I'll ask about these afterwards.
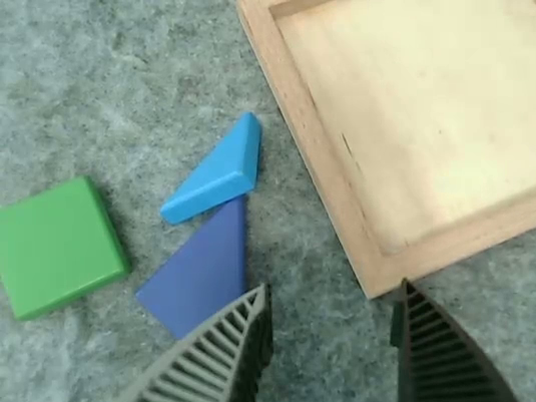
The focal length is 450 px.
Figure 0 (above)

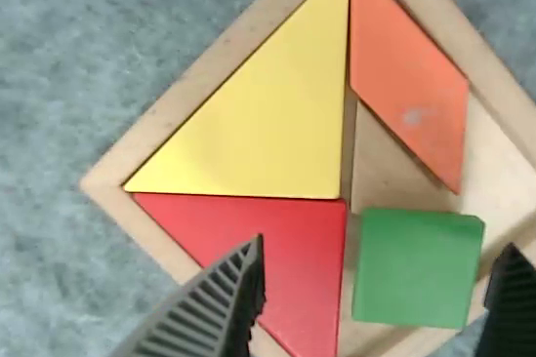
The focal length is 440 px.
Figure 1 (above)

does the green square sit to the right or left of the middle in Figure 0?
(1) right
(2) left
2
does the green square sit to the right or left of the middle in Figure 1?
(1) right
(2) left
1
